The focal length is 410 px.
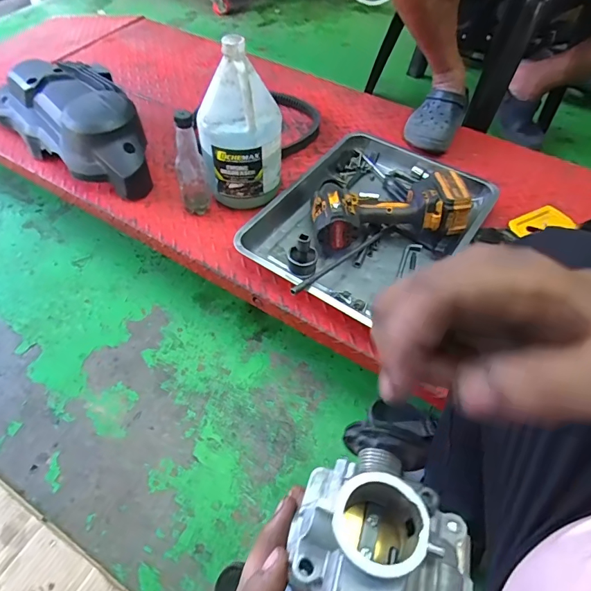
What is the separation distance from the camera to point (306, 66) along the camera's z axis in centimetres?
182.1

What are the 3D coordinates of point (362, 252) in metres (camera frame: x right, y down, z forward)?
(0.123, -0.079, 0.775)

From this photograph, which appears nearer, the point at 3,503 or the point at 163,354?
the point at 3,503

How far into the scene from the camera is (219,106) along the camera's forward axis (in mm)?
709

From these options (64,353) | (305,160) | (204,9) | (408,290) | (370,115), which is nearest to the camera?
(408,290)

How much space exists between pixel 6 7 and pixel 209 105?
72.73 inches

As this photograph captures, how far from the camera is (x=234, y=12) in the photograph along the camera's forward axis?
167.0 centimetres

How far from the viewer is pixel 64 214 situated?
39.79 inches

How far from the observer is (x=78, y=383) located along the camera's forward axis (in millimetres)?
766

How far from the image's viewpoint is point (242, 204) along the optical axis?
0.832 metres

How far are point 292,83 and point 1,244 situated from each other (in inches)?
33.21

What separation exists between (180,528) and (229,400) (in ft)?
0.738

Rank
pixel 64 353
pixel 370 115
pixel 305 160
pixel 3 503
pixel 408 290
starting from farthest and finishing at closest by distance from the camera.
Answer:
1. pixel 370 115
2. pixel 305 160
3. pixel 64 353
4. pixel 3 503
5. pixel 408 290

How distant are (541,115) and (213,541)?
4.556ft

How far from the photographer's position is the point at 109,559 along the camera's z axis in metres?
0.609

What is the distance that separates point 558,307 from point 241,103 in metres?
0.653

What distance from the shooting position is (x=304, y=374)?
0.806m

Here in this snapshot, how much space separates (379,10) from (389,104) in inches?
37.58

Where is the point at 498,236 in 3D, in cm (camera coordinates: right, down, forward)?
(38.5, -11.1, 80.1)

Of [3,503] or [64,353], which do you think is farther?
[64,353]

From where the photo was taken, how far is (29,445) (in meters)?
0.699

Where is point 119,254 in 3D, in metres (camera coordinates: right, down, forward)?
(-0.410, -0.094, 0.959)

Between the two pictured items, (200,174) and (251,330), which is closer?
(200,174)
